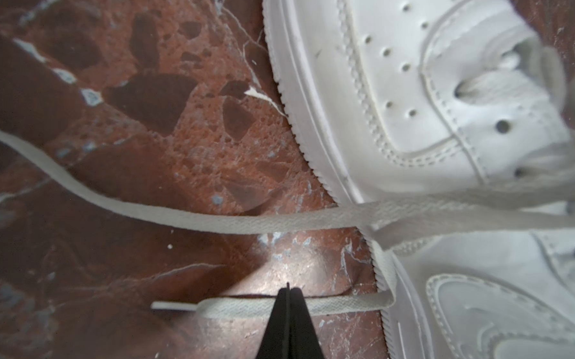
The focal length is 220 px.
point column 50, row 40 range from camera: 0.076 meters
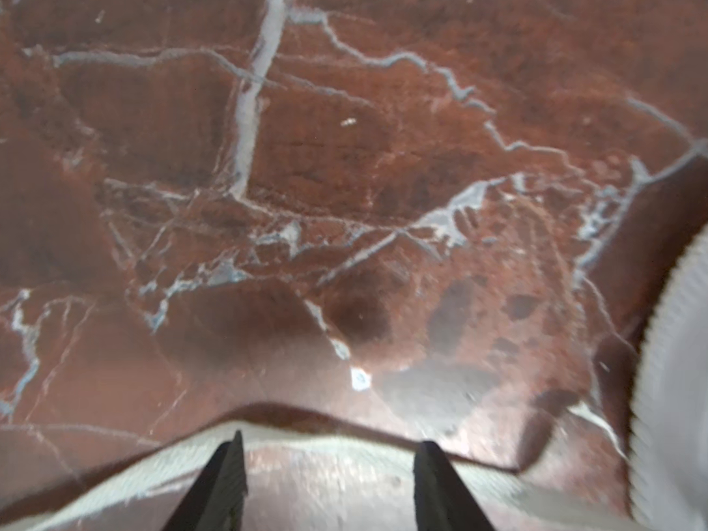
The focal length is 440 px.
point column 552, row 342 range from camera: 0.122 meters
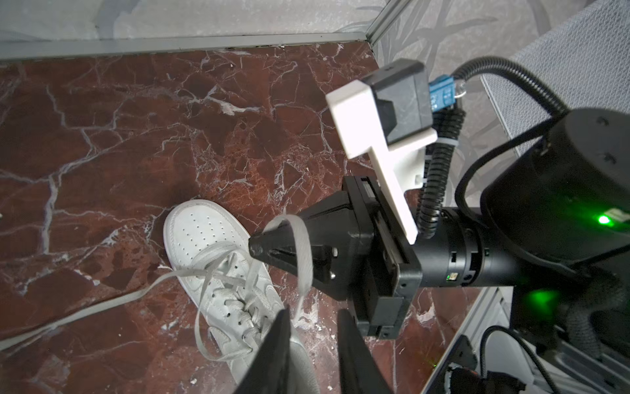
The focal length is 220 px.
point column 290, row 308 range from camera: 0.351 meters
